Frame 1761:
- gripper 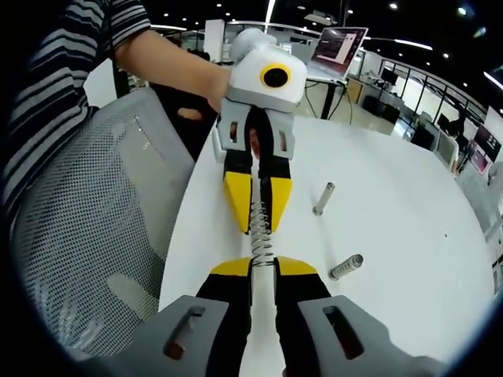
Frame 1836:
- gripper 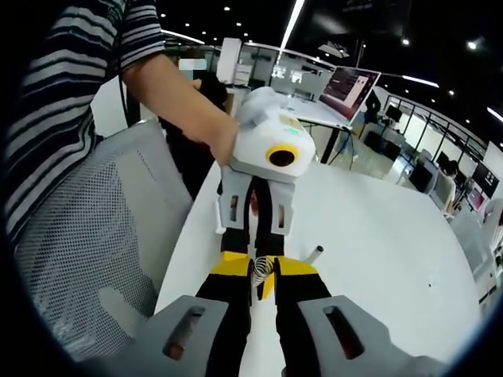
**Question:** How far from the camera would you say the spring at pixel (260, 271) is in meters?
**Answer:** 0.115 metres

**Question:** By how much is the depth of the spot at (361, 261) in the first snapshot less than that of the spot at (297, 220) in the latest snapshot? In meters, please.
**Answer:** 0.196 metres

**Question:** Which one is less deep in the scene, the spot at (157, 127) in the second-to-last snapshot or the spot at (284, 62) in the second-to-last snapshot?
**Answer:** the spot at (284, 62) in the second-to-last snapshot

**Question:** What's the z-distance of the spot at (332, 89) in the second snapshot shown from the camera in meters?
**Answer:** 0.615 metres

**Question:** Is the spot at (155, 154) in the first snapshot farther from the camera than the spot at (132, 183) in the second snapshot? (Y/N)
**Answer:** Y

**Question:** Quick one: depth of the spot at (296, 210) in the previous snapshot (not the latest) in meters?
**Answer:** 0.243 metres

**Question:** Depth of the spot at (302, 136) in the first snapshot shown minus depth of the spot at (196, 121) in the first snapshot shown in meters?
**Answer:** -0.480 metres

